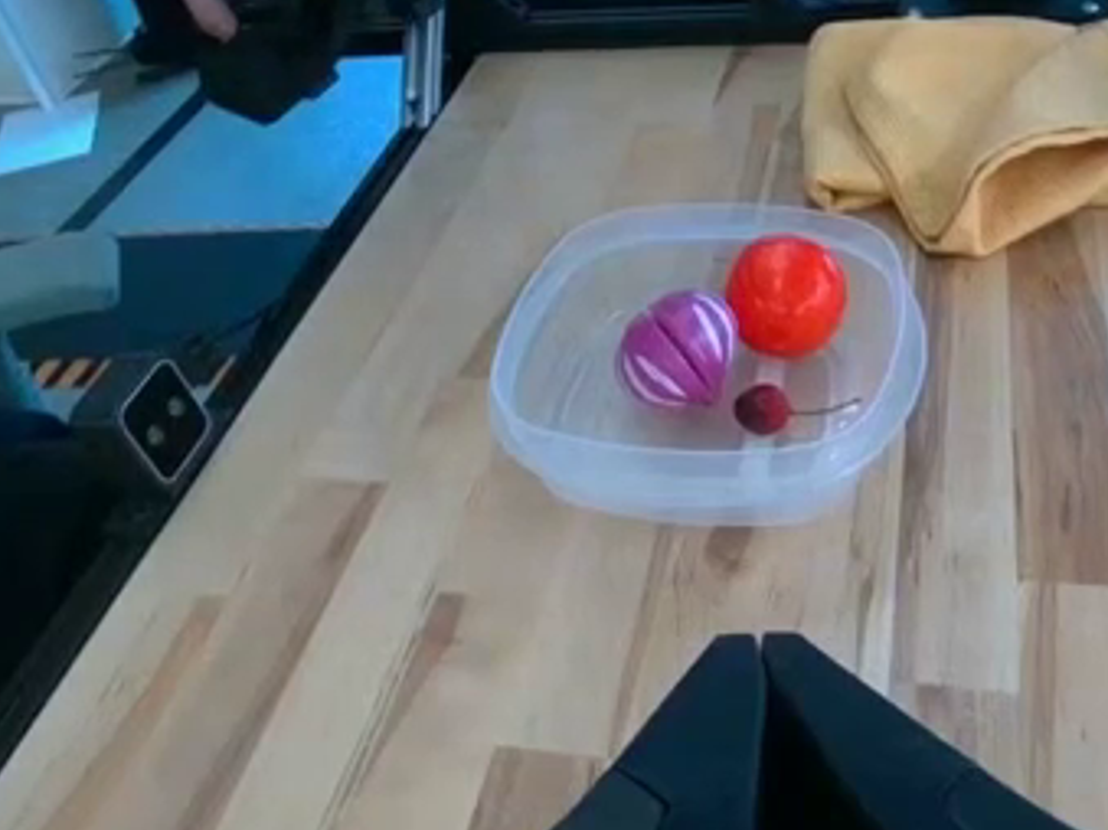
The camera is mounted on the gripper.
[INFO] d(the small cherry located at (766, 410), the orange toy fruit located at (789, 295)): 5 cm
[INFO] the orange toy fruit located at (789, 295) span across: 5 cm
[INFO] lens-to-orange toy fruit located at (789, 295) distance: 46 cm
